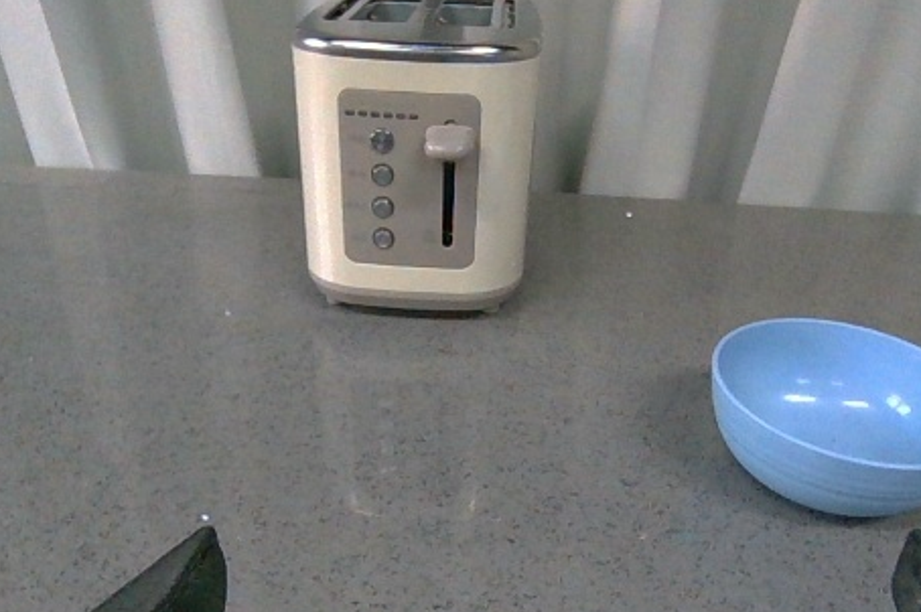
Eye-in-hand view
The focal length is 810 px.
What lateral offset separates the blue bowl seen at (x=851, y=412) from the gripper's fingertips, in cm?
Right 20.4 cm.

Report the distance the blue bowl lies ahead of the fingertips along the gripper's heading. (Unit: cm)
Roughly 30.9 cm.

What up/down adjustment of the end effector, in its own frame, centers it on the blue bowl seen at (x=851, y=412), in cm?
Down 16.9 cm.

